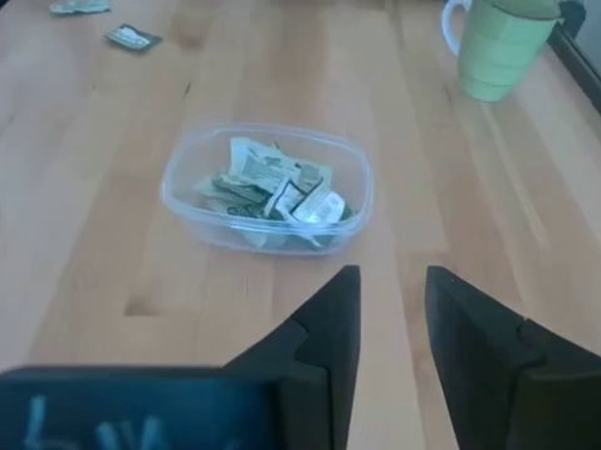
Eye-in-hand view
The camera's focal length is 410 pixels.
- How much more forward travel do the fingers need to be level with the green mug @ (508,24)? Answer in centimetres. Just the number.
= 34.8
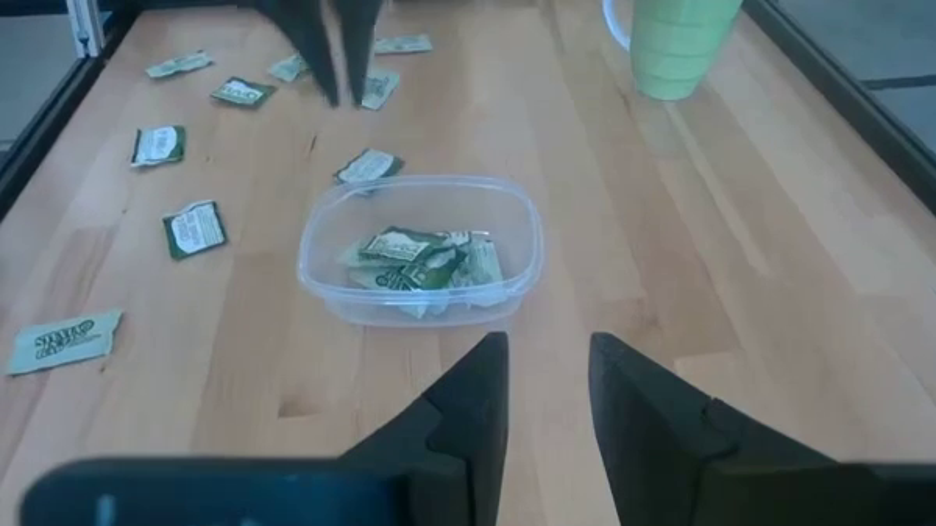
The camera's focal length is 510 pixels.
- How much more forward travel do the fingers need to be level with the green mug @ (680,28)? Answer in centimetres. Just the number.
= 36.4
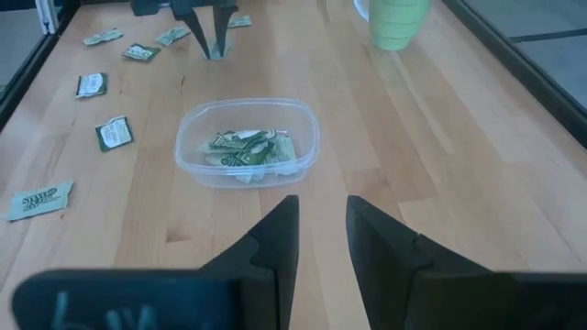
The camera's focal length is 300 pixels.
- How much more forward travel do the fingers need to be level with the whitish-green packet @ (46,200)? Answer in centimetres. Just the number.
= 18.5
